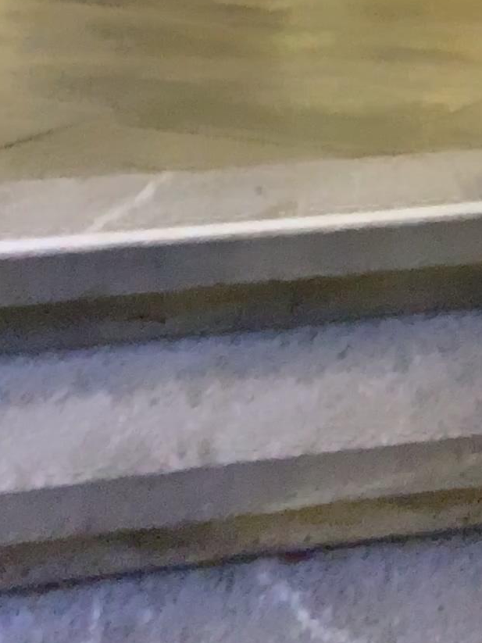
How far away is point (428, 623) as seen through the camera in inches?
54.8

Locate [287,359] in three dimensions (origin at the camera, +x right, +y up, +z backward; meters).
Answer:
(0.06, -0.05, -1.65)

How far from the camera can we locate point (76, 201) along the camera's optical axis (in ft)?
5.95

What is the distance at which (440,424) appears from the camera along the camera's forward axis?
1483 mm

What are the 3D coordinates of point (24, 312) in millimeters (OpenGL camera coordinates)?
(-288, 13, -1709)

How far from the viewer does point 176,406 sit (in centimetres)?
155

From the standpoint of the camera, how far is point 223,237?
1688 millimetres

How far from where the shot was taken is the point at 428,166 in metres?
1.91

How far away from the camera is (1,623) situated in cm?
143

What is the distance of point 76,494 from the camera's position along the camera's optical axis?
140cm

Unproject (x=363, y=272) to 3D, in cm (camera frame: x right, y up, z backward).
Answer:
(17, 7, -175)

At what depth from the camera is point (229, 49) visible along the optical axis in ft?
9.55
